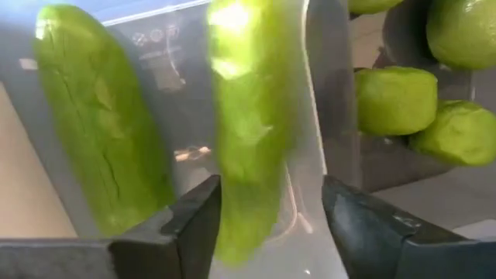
Input: The cucumber @ 107,132 is the target. How far do I shift sideways and vertically to align? (Unit: millimeters)
Output: left: 75 mm, up: 21 mm
Input: Along the gripper's forward direction, how far do the fingertips have left to the cucumber @ 107,132? (Unit: millimeters)
Output: 11 mm
